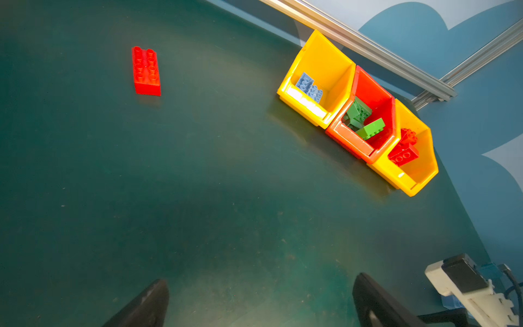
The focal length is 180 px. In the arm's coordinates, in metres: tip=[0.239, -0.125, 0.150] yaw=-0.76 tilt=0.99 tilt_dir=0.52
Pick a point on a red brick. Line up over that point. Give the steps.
Red brick: pixel (146, 70)
Going straight down, the gripper lands at: (205, 283)
Offset right in the picture ≈ -0.117 m
Offset up in the picture ≈ 0.251 m
Picture right, in the arm's axes = (cos(yaw), sin(yaw)) = (cos(-0.76), sin(-0.76)) = (0.725, -0.689)
Picture up, in the arm's axes = (-sin(yaw), cos(yaw)) = (0.689, 0.725)
Move = offset right × picture right + offset up × picture up = -0.117 × (0.725, -0.689) + 0.251 × (0.689, 0.725) = (0.088, 0.263) m
Goal = tip + move = (0.239, -0.125) + (0.088, 0.263) = (0.327, 0.138) m
Length of the move = √(0.088² + 0.263²) = 0.277 m
Lined up already (within 0.02 m)? 0.277 ≥ 0.02, so no
